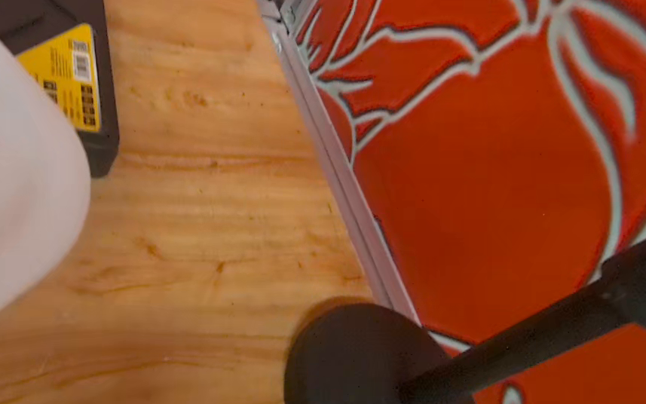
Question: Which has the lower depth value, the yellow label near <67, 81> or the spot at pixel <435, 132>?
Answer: That would be the yellow label near <67, 81>.

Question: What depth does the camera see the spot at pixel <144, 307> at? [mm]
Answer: Looks like 232 millimeters.

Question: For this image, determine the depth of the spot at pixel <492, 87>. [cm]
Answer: The depth is 36.4 centimeters.

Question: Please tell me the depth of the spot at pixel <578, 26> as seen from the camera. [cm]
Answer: Its depth is about 32.9 centimeters.

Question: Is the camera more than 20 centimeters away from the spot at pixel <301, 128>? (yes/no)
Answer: Yes

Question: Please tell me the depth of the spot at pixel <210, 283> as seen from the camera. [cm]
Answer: Somewhere near 26.3 centimeters.

